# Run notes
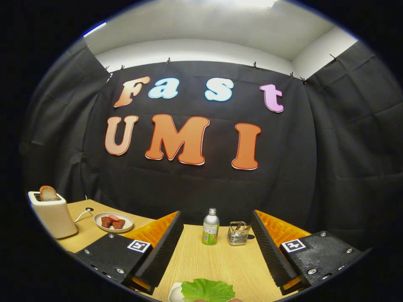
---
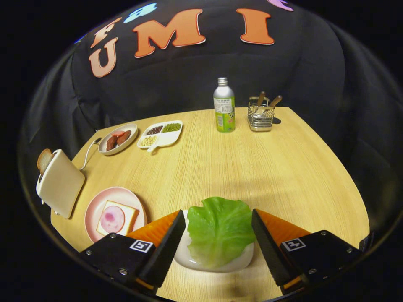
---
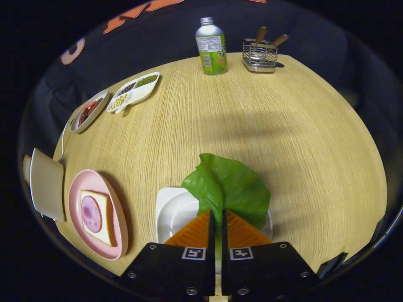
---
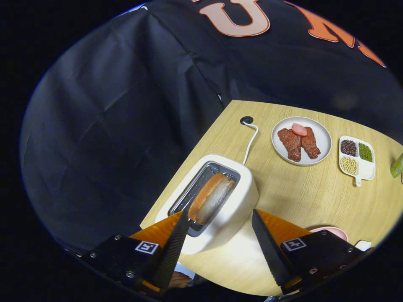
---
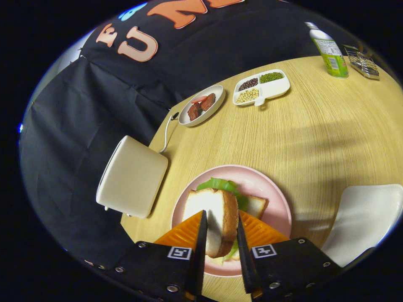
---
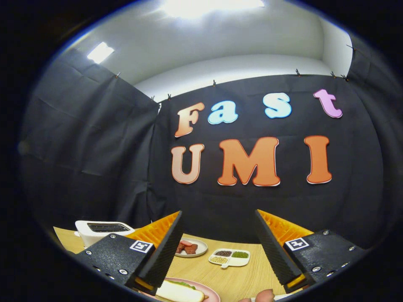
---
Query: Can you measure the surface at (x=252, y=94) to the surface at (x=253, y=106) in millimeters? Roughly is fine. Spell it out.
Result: one hundred thirty-eight millimetres
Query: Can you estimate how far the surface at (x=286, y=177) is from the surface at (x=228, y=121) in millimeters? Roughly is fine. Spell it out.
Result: five hundred sixty-seven millimetres
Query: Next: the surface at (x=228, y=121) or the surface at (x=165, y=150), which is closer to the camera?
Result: the surface at (x=228, y=121)
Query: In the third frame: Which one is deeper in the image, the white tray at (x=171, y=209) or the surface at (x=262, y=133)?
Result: the surface at (x=262, y=133)
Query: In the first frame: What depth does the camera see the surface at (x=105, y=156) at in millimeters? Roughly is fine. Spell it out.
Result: eight hundred sixty-five millimetres
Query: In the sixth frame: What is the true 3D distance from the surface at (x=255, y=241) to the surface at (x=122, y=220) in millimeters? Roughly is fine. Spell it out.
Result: one thousand fifteen millimetres
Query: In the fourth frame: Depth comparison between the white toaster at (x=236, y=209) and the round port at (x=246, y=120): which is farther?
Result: the round port
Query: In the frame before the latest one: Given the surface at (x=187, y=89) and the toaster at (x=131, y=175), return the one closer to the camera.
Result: the toaster at (x=131, y=175)
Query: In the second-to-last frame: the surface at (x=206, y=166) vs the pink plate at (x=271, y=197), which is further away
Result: the surface at (x=206, y=166)
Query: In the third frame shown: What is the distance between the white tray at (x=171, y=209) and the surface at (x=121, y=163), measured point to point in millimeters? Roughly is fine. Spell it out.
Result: one hundred thirty-six millimetres
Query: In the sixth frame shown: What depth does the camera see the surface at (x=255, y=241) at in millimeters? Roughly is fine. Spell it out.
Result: five hundred seventy-six millimetres
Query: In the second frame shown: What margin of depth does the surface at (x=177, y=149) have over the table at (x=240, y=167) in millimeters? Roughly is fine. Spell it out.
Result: one hundred four millimetres
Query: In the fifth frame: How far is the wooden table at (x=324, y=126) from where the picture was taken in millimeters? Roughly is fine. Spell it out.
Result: one hundred forty-four millimetres
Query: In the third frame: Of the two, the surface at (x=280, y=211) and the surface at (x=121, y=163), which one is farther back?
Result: the surface at (x=121, y=163)
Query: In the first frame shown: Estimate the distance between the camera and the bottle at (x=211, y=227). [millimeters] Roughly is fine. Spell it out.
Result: four hundred thirty millimetres
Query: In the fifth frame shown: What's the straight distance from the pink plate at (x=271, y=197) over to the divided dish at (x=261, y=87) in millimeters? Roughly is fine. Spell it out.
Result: two hundred ninety-nine millimetres
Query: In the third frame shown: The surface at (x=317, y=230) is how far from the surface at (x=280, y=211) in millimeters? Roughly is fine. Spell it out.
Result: seventy-one millimetres
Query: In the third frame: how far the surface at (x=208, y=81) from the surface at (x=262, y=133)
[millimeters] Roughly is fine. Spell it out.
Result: one hundred ninety-nine millimetres
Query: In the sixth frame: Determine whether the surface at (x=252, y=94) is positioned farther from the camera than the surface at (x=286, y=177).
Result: yes
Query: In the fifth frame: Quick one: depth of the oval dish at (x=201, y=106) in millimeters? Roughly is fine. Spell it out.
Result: four hundred fifty-two millimetres
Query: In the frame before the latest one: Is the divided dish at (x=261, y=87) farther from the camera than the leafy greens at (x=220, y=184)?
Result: yes
